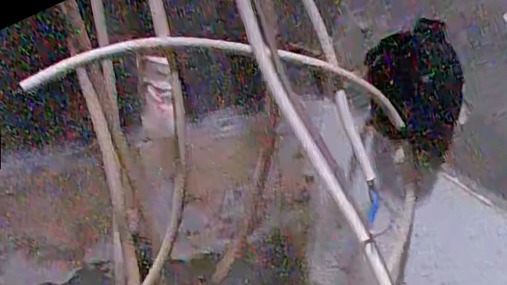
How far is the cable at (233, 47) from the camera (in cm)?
42.4
